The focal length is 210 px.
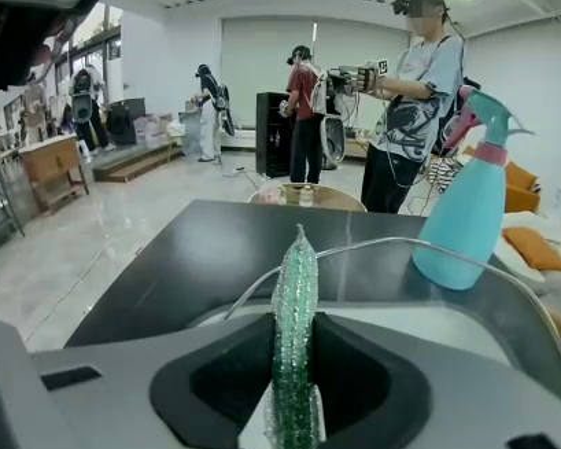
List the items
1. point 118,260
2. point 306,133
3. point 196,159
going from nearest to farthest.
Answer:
point 118,260, point 306,133, point 196,159

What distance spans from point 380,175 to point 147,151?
3653mm

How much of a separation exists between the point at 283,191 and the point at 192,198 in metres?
1.47

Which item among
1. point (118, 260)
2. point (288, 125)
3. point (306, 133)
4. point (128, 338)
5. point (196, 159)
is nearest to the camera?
point (128, 338)

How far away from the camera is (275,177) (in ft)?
9.03

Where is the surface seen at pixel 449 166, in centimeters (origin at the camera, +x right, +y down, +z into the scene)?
(244.9, -82.4, 237.3)

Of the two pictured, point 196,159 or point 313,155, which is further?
point 196,159

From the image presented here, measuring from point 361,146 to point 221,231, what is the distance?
3.41 meters

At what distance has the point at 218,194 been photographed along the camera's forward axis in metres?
2.23

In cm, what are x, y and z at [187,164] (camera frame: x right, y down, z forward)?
(-152.9, -96.3, 315.9)

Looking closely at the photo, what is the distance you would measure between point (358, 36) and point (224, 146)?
3.23 meters

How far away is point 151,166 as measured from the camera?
2.89 metres

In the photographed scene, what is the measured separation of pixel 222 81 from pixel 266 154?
2206mm

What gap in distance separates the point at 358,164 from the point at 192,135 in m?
3.03

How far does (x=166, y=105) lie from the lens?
11.640 feet

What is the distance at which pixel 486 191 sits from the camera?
13.3 centimetres

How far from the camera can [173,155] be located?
3.40m

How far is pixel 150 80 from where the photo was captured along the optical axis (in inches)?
127.89

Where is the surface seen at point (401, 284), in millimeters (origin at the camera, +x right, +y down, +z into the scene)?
(125, 65, 192)

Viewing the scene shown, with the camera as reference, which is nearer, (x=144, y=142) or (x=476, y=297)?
(x=476, y=297)

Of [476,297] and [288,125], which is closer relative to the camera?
[476,297]

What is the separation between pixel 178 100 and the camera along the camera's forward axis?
3535 millimetres

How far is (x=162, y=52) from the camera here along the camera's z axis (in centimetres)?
301.3
